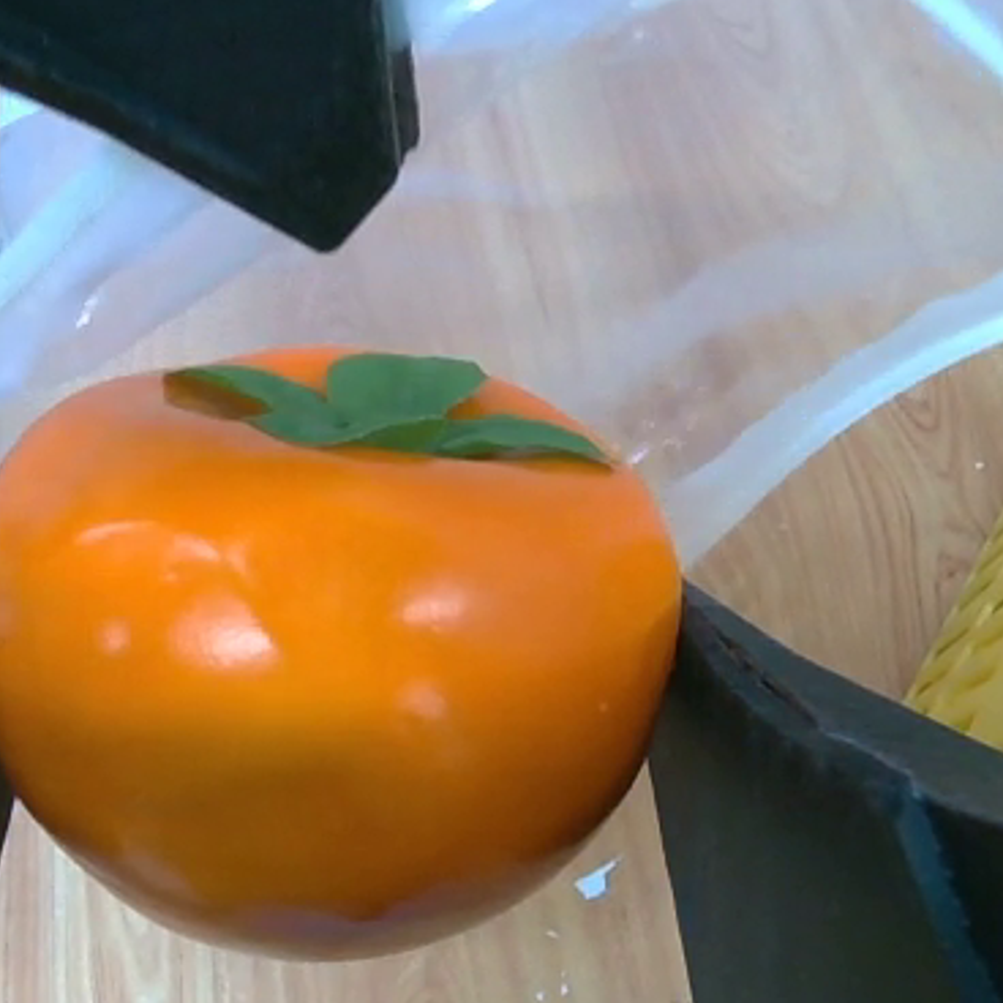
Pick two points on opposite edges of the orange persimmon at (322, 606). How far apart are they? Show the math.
Real size ≈ 6.5 cm
Endpoints: (322, 350), (322, 955)
Size in pixels = 955 − 350 = 605 px
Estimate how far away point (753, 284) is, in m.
0.422
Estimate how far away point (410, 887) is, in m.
0.094
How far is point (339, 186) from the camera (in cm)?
10.6
